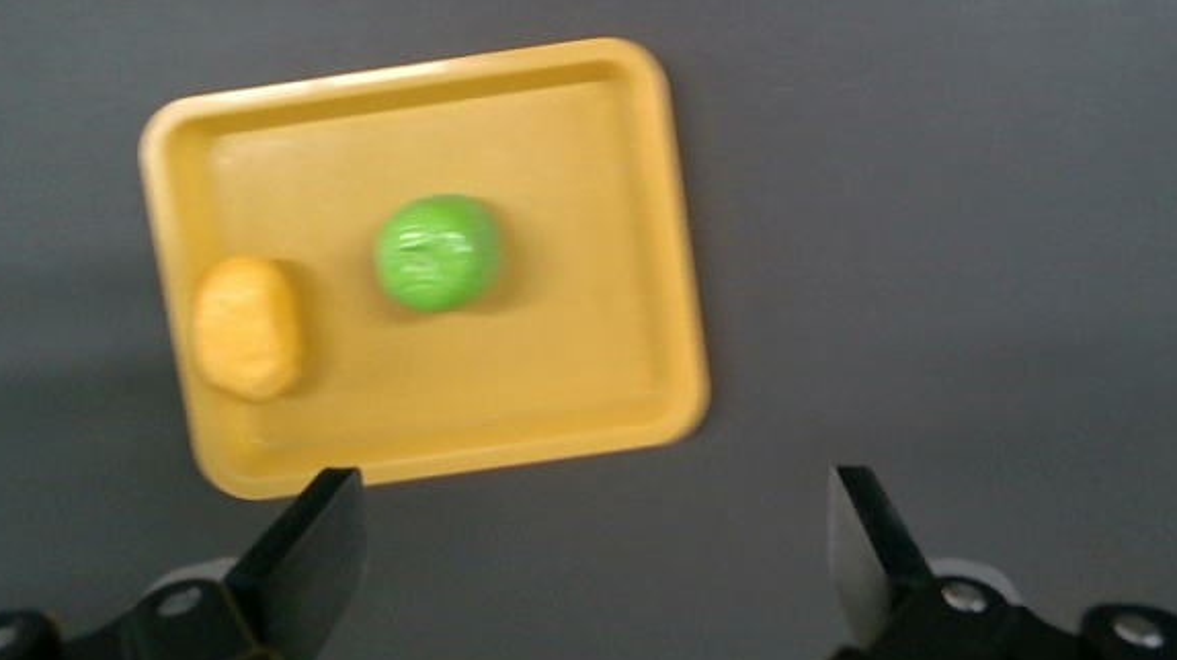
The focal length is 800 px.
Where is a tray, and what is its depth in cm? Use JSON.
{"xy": [569, 132], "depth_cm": 53.1}
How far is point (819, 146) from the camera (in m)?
0.534
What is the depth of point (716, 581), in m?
0.552
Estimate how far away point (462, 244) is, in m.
0.484
